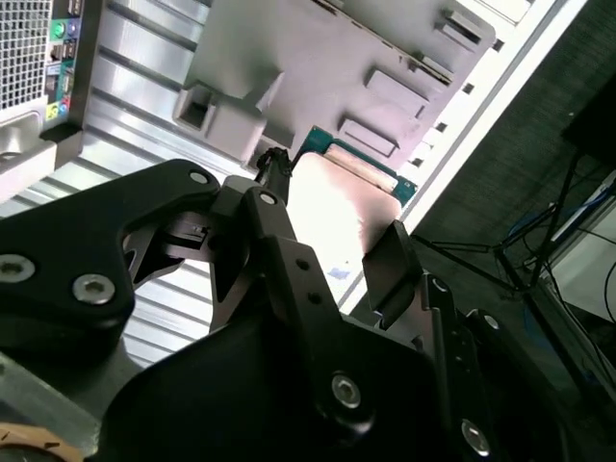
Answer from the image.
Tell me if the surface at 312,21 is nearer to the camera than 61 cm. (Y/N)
Y

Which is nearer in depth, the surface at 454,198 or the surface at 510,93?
surface at 510,93

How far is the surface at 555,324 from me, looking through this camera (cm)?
97.4

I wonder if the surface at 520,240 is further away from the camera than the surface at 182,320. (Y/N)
Y

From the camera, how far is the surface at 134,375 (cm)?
6.6

